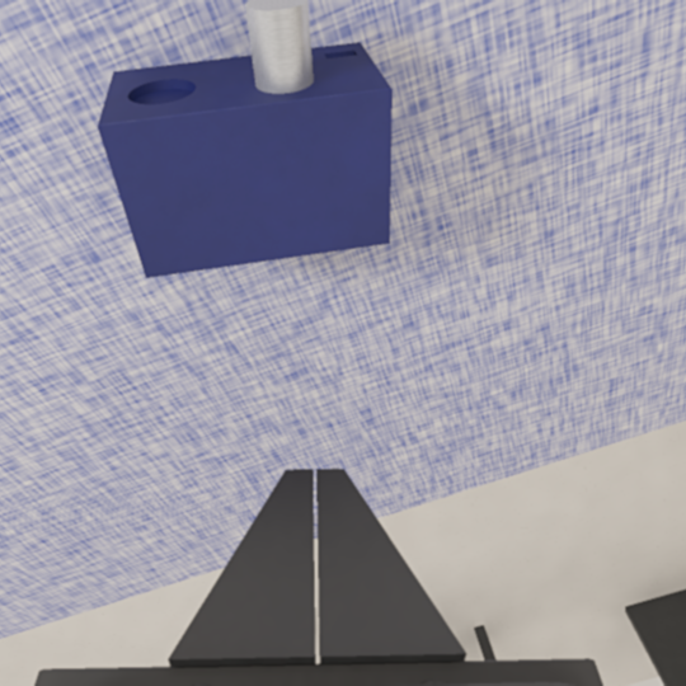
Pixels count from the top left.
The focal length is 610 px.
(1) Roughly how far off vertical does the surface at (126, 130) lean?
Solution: 90 degrees
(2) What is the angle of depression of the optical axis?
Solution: 47 degrees
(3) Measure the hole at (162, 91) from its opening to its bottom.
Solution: 0.4 cm
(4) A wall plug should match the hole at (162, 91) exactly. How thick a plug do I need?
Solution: 2.9 cm
